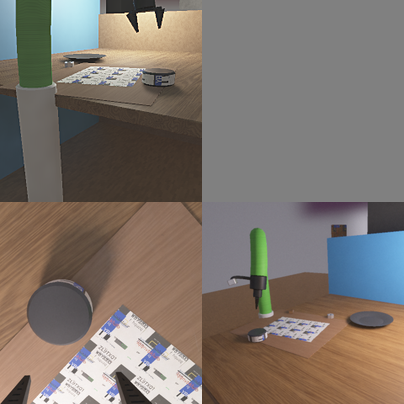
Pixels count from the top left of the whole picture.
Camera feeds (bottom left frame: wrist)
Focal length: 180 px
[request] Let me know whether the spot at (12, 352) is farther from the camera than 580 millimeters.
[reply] No
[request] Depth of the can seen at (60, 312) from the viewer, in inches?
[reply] About 9 inches
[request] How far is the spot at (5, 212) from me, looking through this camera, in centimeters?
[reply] About 22 centimeters
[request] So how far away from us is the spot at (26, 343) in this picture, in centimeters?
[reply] About 27 centimeters
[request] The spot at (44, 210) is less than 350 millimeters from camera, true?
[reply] Yes
